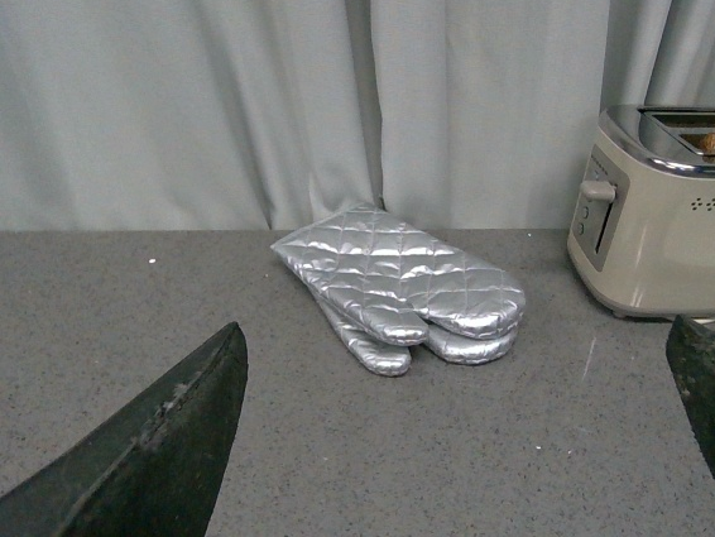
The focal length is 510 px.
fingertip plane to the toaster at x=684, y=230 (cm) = 33
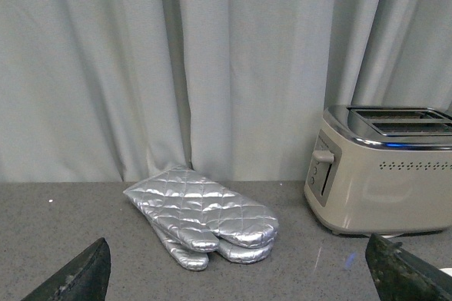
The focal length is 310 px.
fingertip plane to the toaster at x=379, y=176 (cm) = 32
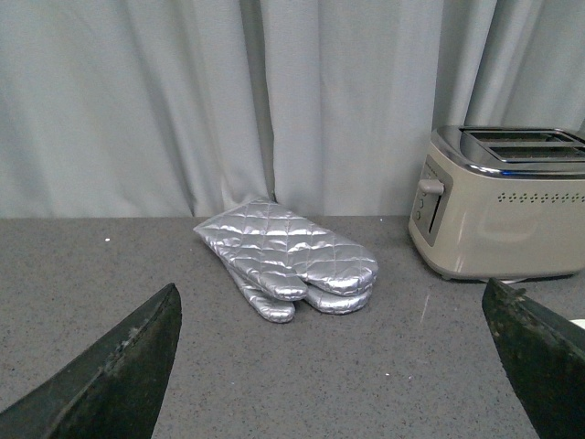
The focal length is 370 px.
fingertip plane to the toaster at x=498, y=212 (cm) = 32
